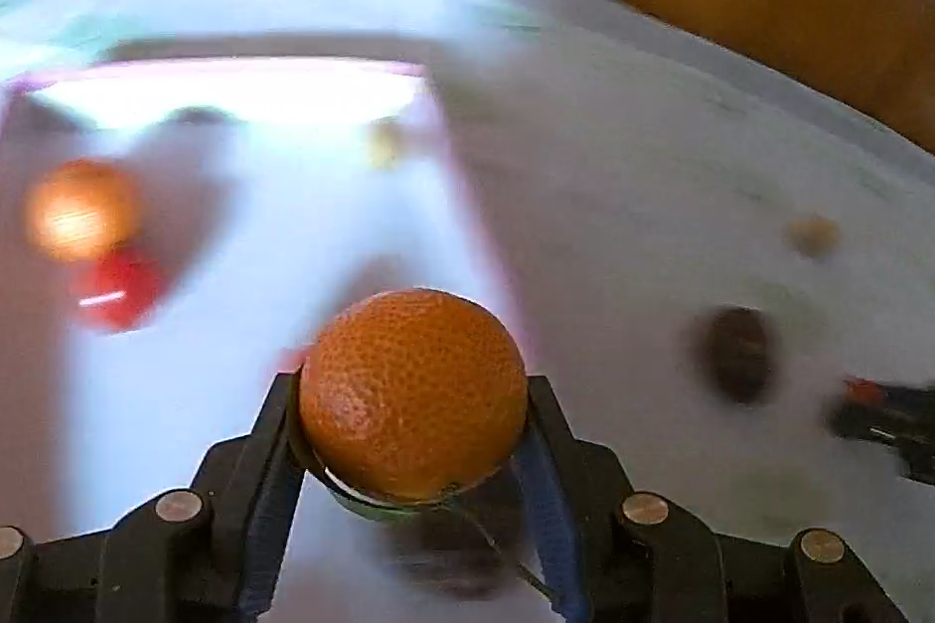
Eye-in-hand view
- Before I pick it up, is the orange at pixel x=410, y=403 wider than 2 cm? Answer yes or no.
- Yes
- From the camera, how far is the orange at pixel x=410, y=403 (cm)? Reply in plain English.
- Estimated at 9.3 cm.
